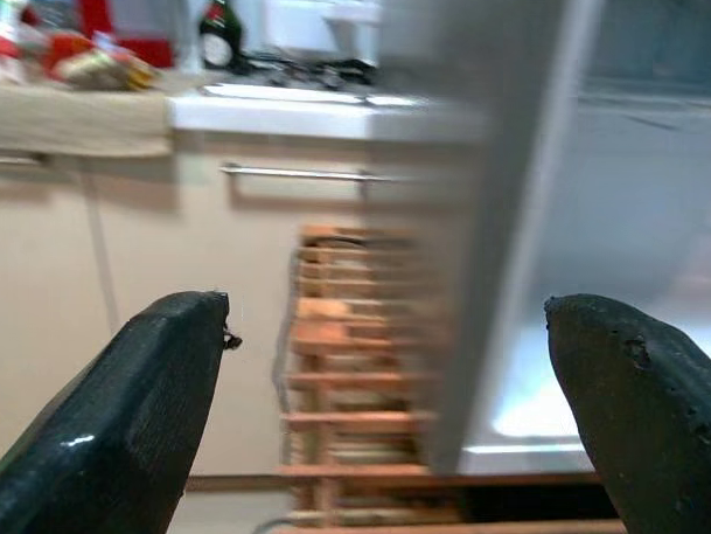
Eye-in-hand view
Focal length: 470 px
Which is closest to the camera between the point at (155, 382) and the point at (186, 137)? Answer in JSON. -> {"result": "point at (155, 382)"}
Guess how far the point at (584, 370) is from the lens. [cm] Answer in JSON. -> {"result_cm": 8.6}
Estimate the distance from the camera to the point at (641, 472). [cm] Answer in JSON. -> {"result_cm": 7.2}
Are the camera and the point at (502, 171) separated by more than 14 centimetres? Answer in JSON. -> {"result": true}
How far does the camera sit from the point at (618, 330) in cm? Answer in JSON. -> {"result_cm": 7.7}
